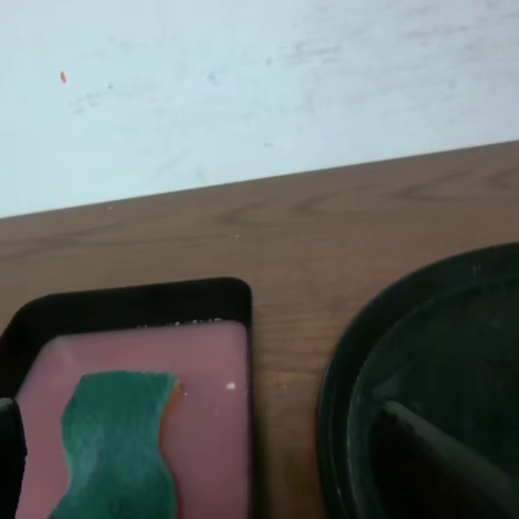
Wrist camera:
Give the sideways, vertical and forward/back distances from the fingertips to the green sponge. (Unit: centimetres) Just the number. Use signs: + is right and down and forward.
Answer: -3.7, +13.5, +9.0
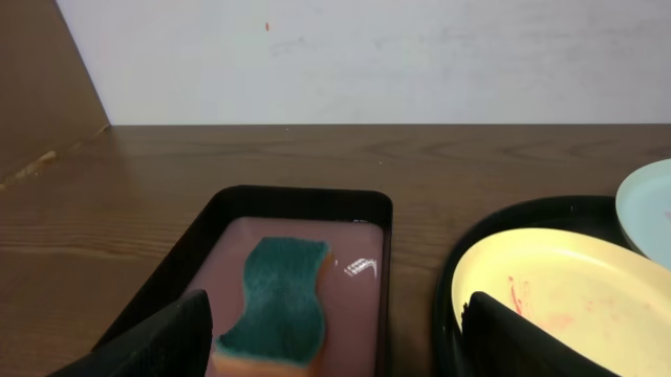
Give the sideways, vertical and forward/back distances from the fingertips to the sponge. (Unit: centimetres) Just the number. Use signs: + is right and down and forward.
Answer: -4.4, +12.0, +8.6
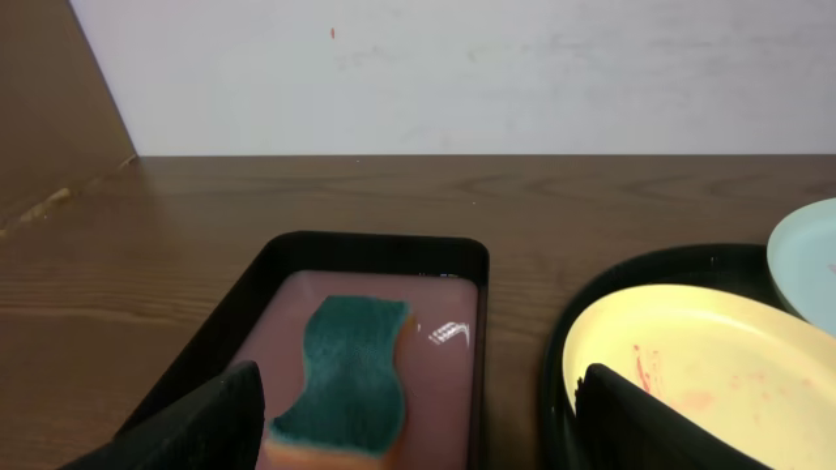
Give the sideways, vertical and forward/back distances from the fingertips to the sponge. (Unit: centimetres) Just the number. Positive means right and down and forward.
Answer: -4.4, +12.0, +8.6
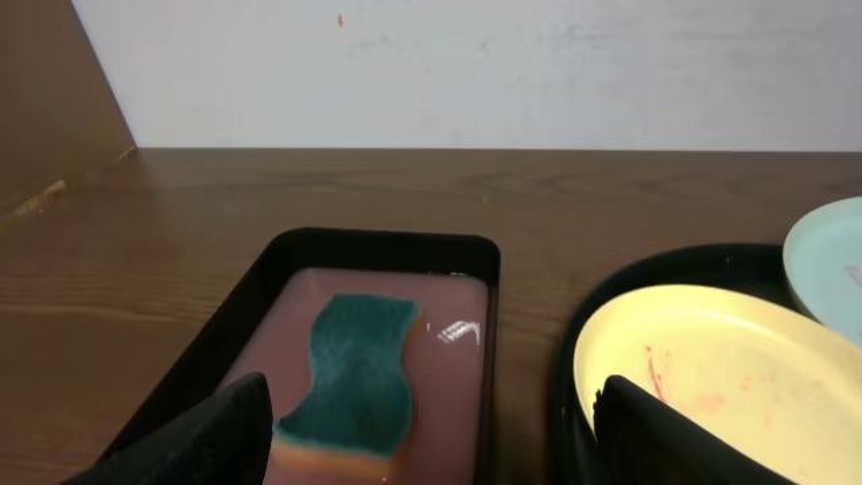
Give the sideways, vertical and forward/back distances from the fingertips to the sponge. (Unit: centimetres) Just the number. Count right and down and forward as positive.
Answer: -4.7, +11.6, +9.0
